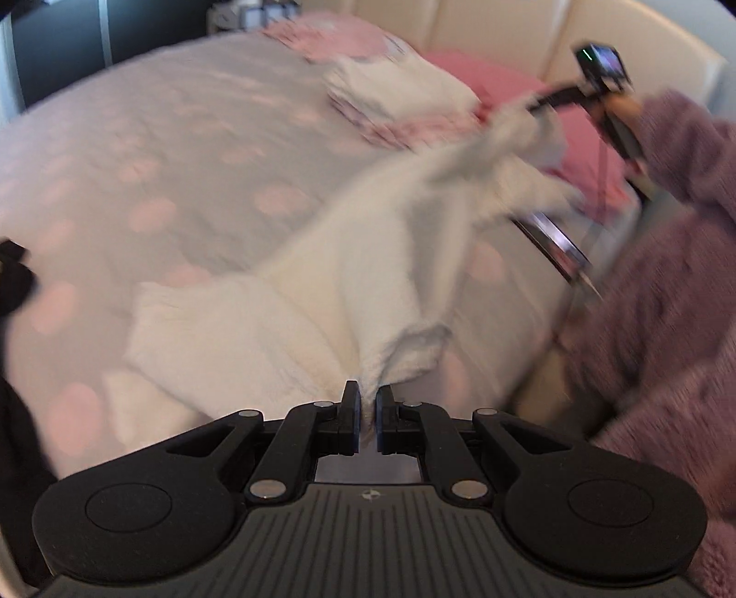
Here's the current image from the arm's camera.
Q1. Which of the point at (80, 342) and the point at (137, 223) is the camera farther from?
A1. the point at (137, 223)

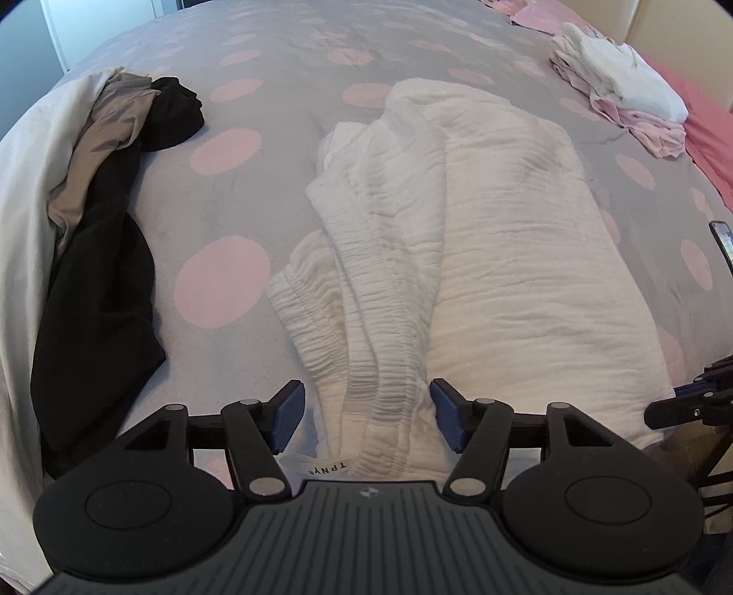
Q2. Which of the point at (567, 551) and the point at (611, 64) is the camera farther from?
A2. the point at (611, 64)

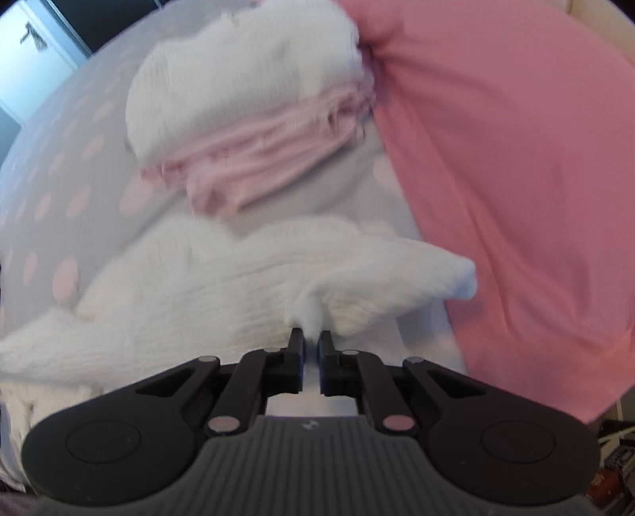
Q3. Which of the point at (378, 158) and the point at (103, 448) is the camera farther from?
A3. the point at (378, 158)

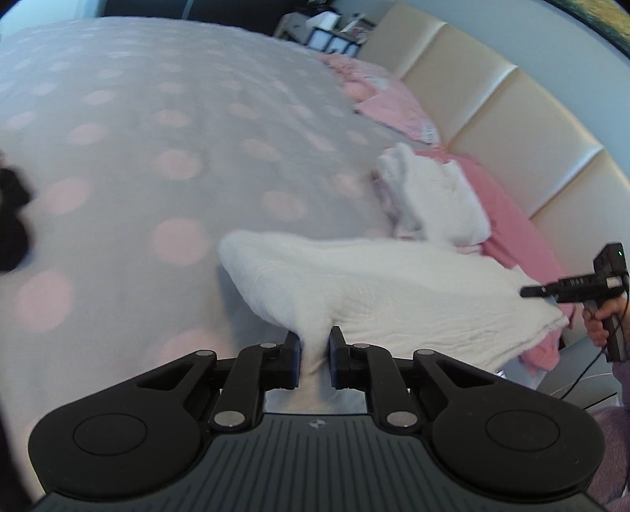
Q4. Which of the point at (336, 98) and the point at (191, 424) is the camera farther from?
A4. the point at (336, 98)

